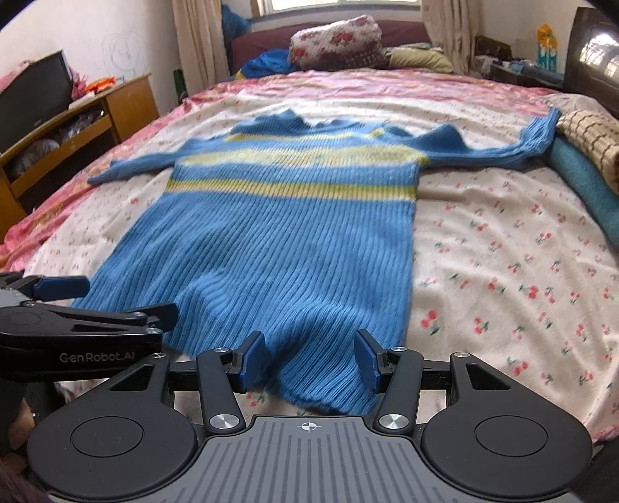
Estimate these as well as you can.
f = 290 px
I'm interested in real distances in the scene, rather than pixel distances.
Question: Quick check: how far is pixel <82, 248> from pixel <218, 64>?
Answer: Straight line: 231 centimetres.

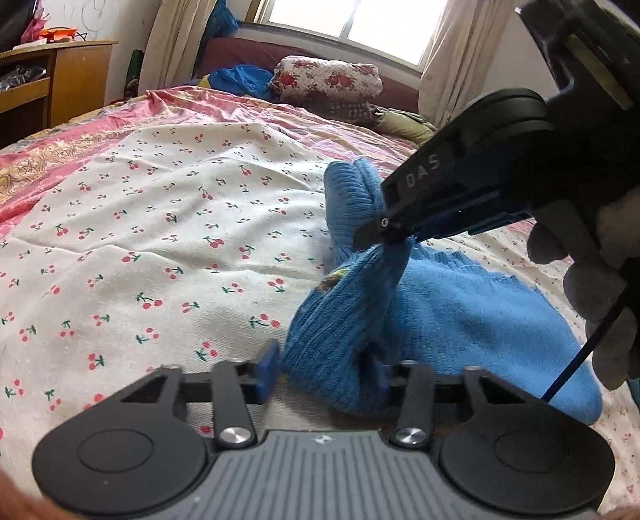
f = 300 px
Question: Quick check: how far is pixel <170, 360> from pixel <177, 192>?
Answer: Straight line: 20 centimetres.

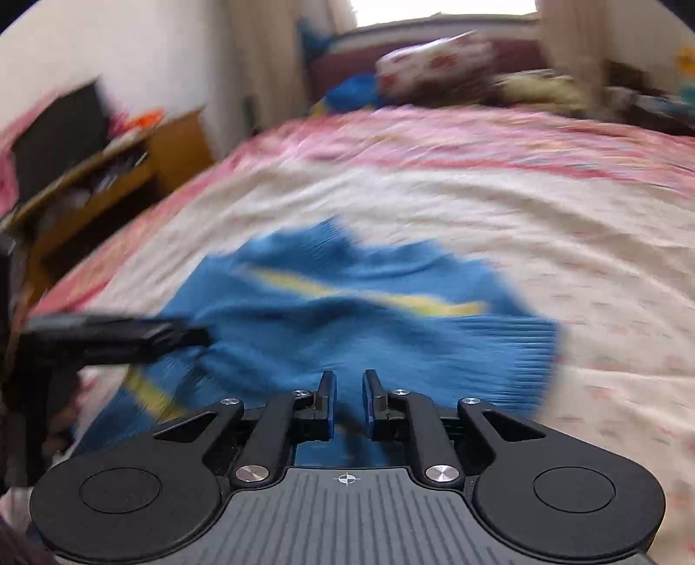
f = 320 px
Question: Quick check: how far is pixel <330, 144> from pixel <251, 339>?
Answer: Straight line: 67 centimetres.

